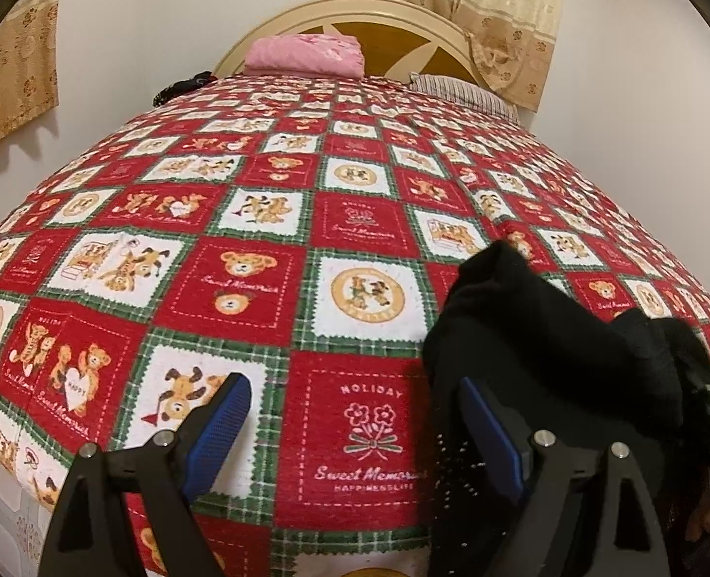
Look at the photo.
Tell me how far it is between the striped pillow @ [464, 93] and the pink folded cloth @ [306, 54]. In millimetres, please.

808 millimetres.

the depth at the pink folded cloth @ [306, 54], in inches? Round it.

41 inches.

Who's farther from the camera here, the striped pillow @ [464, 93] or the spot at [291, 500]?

The striped pillow @ [464, 93].

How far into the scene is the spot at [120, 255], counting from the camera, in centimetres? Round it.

19 centimetres.

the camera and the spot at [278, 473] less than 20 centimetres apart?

Yep.

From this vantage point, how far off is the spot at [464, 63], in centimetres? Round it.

132 centimetres.

